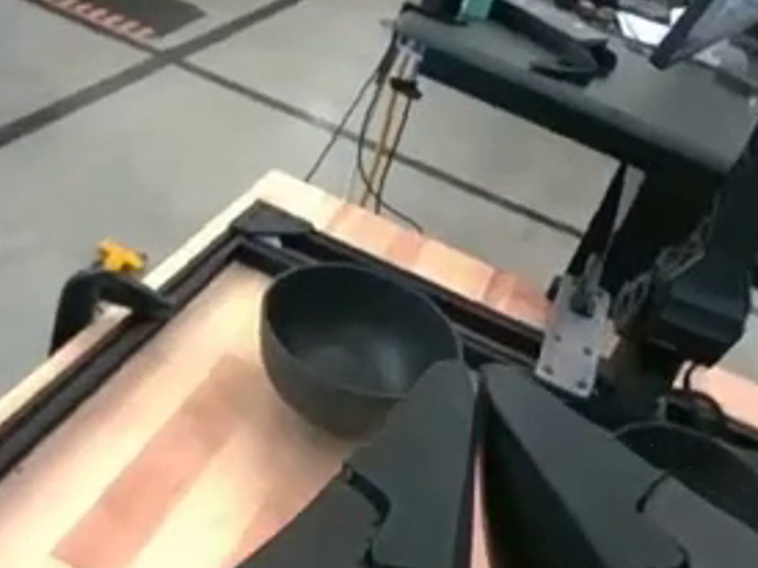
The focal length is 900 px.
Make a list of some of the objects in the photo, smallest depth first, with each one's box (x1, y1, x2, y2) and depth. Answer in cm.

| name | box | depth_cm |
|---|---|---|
| orange and black clamp | [50, 240, 176, 356] | 65.6 |
| black bowl | [259, 265, 460, 436] | 70.3 |

